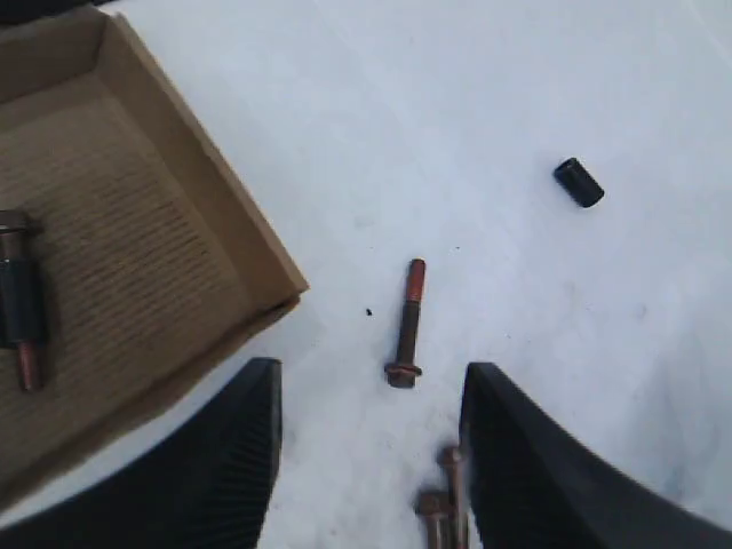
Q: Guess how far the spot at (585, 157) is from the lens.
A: It's roughly 41.7 centimeters from the lens.
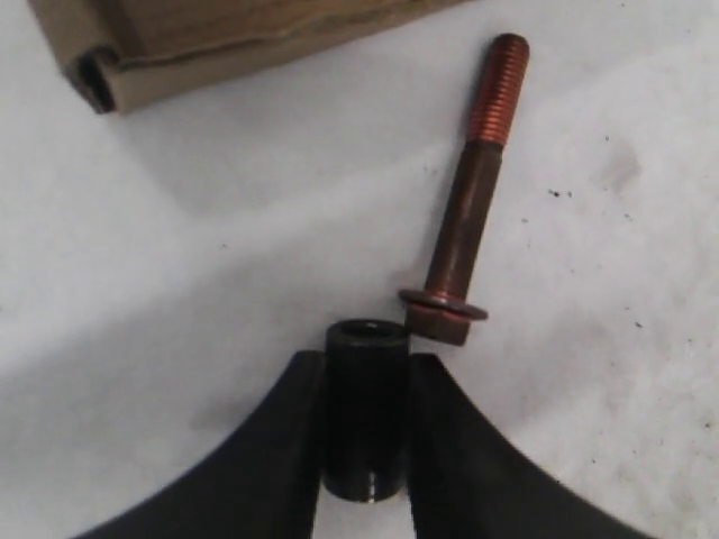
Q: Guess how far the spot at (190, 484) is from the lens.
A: It's roughly 6.9 centimeters from the lens.
